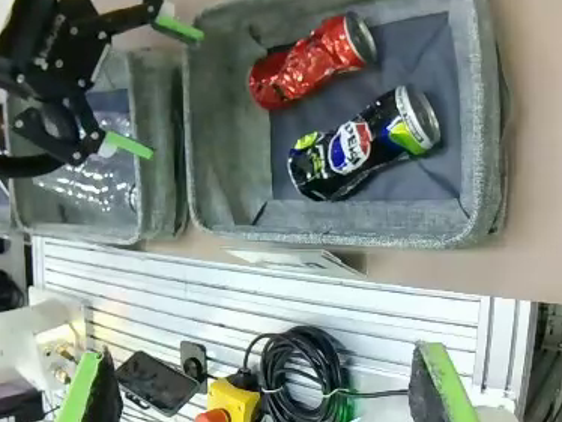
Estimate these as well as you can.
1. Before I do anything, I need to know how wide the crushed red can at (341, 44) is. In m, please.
0.045 m
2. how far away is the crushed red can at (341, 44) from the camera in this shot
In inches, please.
17.4 in
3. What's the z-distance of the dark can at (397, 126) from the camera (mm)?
419 mm
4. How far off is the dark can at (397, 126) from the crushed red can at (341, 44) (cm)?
8.7 cm
